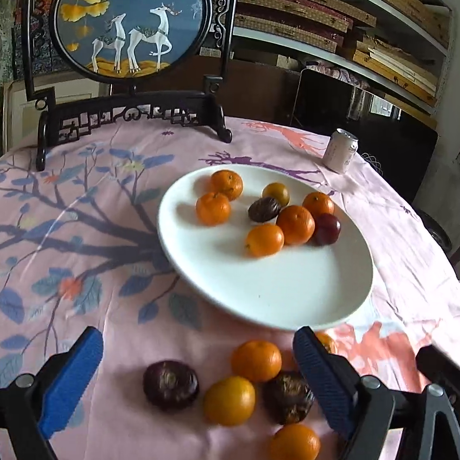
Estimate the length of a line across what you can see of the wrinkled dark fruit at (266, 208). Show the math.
Actual size ≈ 4.0 cm
Endpoints: (248, 216), (279, 203)
Size in the image = √((279 - 248)² + (216 - 203)²) = 34 px
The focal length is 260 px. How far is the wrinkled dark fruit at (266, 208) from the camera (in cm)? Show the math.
Distance = focal length · actual size / size in the image = 260 · 4.0 / 34 = 30.6 cm
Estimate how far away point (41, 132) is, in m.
0.354
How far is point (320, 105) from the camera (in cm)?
94.7
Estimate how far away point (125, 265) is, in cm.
25.0
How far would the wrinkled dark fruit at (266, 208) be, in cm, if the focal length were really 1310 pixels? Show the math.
Distance = focal length · actual size / size in the image = 1310 · 4.0 / 34 = 154.1 cm
